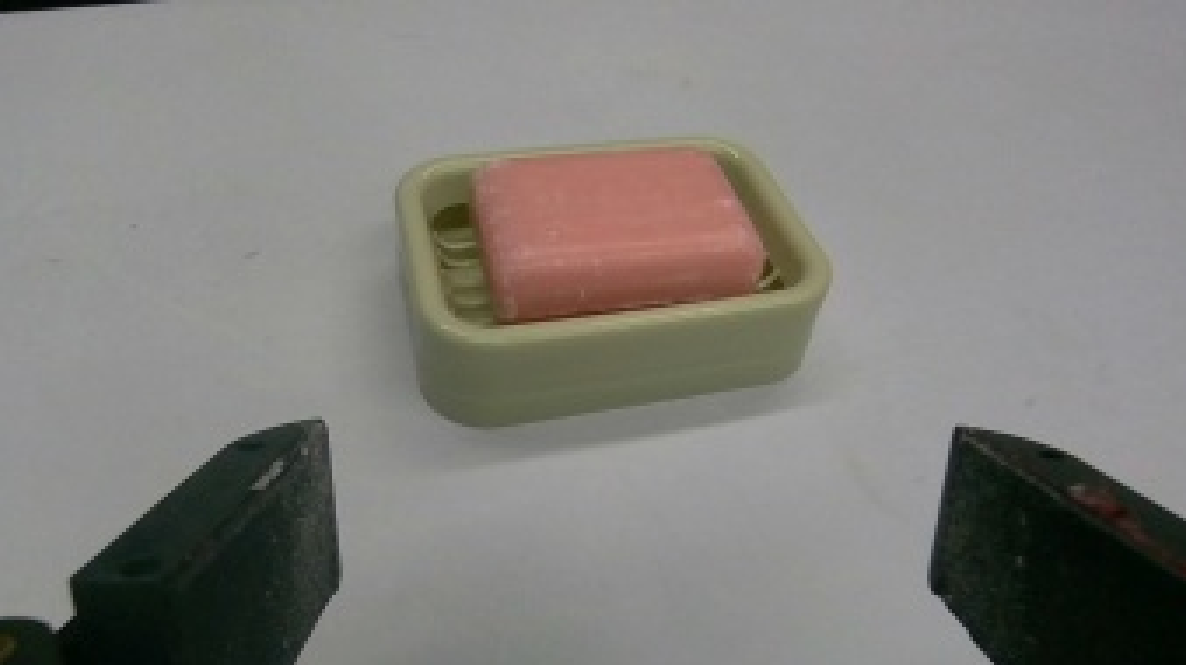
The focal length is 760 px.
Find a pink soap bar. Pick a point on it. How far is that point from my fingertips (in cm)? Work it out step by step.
Where the fingertips would meet: pixel (624, 471), depth ≈ 11.4 cm
Pink soap bar: pixel (610, 225), depth ≈ 20.8 cm
Forward = object depth - fingertip depth = 20.8 - 11.4 = 9.4 cm
Right of the fingertips ≈ 0.4 cm
Down from the fingertips ≈ -6.1 cm
Total distance = sqrt(forward^2 + right^2 + down^2) = sqrt(9.4^2 + 0.4^2 + (-6.1)^2) = 11.2 cm
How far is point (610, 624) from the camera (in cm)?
18.6
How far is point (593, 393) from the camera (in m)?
0.218
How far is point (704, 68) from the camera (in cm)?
35.6
